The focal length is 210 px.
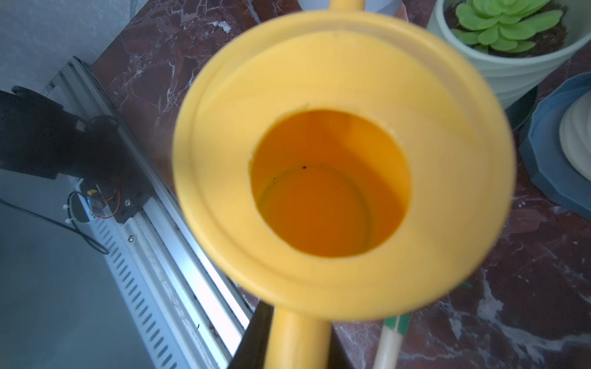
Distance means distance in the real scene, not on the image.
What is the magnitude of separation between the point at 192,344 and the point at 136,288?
112 millimetres

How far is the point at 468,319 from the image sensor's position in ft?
0.629

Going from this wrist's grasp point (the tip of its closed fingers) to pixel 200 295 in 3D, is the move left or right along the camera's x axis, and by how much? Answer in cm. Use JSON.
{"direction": "left", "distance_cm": 11.2}

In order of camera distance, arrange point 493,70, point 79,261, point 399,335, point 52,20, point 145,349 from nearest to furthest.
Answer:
point 493,70
point 399,335
point 145,349
point 79,261
point 52,20

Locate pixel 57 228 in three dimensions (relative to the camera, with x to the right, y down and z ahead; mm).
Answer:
(-398, 68, 356)

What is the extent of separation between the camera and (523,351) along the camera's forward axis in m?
0.178

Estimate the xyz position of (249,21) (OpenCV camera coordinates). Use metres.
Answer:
(-0.065, -0.258, 0.347)

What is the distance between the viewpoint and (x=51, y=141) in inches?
9.80

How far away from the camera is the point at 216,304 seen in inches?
10.04

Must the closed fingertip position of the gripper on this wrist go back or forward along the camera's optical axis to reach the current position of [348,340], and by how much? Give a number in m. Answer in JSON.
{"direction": "forward", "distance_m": 0.116}

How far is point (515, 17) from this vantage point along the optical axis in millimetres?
154

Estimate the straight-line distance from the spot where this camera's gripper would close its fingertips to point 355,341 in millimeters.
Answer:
164

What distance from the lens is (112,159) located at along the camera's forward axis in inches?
13.17

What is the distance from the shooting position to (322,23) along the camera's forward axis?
0.210 feet

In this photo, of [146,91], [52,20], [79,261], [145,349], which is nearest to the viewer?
[145,349]

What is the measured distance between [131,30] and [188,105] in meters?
0.548

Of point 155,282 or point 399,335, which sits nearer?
point 399,335

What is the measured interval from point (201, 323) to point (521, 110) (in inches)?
16.10

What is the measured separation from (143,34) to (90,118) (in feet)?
0.608

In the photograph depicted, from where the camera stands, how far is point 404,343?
200 millimetres

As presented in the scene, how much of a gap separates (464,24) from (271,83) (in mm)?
203

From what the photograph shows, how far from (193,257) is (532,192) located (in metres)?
0.380

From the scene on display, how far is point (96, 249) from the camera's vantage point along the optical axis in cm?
32.3

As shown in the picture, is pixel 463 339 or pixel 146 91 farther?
pixel 146 91

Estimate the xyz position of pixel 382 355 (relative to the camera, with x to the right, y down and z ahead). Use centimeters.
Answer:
(8.6, 14.3, 18.8)

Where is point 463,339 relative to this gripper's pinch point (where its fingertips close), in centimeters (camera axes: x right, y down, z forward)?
(16.0, 8.0, 9.4)

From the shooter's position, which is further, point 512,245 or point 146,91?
point 146,91
